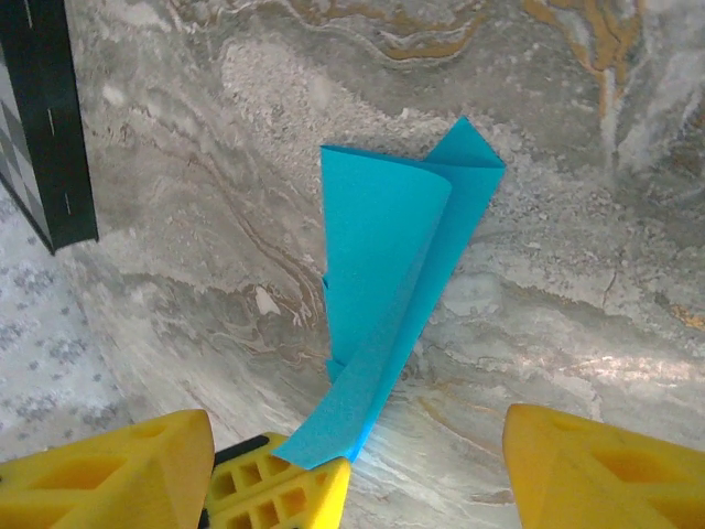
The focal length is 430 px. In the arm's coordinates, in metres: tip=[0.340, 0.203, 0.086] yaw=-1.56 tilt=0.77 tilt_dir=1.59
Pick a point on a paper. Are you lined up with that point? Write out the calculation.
Paper: pixel (402, 217)
Going straight down, the gripper lands at: (508, 303)
Error right in the image: about -0.041 m
Error up in the image: about 0.021 m
Image right, in the arm's axes = (cos(yaw), sin(yaw)) = (cos(-1.56), sin(-1.56)) = (0.011, -1.000)
Image up, in the arm's axes = (-sin(yaw), cos(yaw)) = (1.000, 0.011)
Move = error right * image right + error up * image up = -0.041 * (0.011, -1.000) + 0.021 * (1.000, 0.011) = (0.021, 0.041) m
Target = tip + move = (0.340, 0.203) + (0.021, 0.041) = (0.361, 0.244) m
Length of the move = sqrt(0.021^2 + 0.041^2) = 0.046 m
Lined up (within 0.02 m)? 0.046 >= 0.02, so no
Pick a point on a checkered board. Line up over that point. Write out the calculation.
Checkered board: pixel (15, 162)
Going straight down, the gripper lands at: (508, 303)
Error right in the image: about -0.424 m
Error up in the image: about -0.001 m
Image right, in the arm's axes = (cos(yaw), sin(yaw)) = (cos(-1.56), sin(-1.56)) = (0.011, -1.000)
Image up, in the arm's axes = (-sin(yaw), cos(yaw)) = (1.000, 0.011)
Move = error right * image right + error up * image up = -0.424 * (0.011, -1.000) + (-0.001) * (1.000, 0.011) = (-0.006, 0.424) m
Target = tip + move = (0.340, 0.203) + (-0.006, 0.424) = (0.334, 0.627) m
Length of the move = sqrt((-0.006)^2 + 0.424^2) = 0.424 m
Lined up before the move (within 0.02 m)? 0.424 >= 0.02, so no
